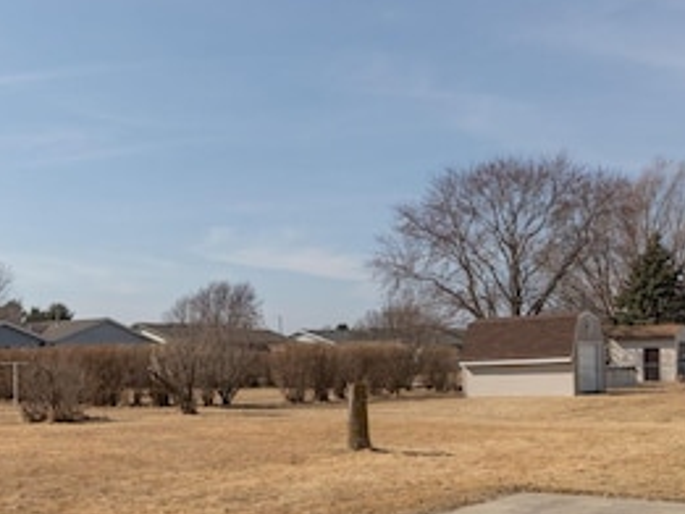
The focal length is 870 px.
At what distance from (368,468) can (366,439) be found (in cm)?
259

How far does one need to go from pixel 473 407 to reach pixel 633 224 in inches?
1398

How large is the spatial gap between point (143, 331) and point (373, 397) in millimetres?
34012

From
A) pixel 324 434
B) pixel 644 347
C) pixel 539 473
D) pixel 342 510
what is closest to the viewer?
pixel 342 510

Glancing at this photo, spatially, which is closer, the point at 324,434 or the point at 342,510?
the point at 342,510

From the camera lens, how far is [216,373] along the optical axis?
28.6m

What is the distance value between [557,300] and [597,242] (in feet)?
13.3

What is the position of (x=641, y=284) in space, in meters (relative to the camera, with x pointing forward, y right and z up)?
(56.55, 17.70, -1.93)

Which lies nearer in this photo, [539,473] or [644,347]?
[539,473]

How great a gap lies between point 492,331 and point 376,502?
28.7 metres

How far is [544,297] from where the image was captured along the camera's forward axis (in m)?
52.2

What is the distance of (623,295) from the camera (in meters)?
57.3

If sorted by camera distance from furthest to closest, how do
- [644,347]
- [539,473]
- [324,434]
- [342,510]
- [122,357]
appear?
[644,347]
[122,357]
[324,434]
[539,473]
[342,510]

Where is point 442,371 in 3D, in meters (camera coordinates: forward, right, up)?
(40.25, 4.33, -5.24)

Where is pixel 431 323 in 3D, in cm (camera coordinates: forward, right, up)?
(4840, 461, -374)

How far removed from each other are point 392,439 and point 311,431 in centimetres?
252

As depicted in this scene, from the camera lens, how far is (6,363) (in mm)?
32130

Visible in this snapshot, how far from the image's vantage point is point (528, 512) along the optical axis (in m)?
8.35

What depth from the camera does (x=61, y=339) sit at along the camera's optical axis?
191 ft

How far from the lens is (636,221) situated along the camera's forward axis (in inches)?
2369

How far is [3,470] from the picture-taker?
11.9m

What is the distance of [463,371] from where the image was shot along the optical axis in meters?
37.2
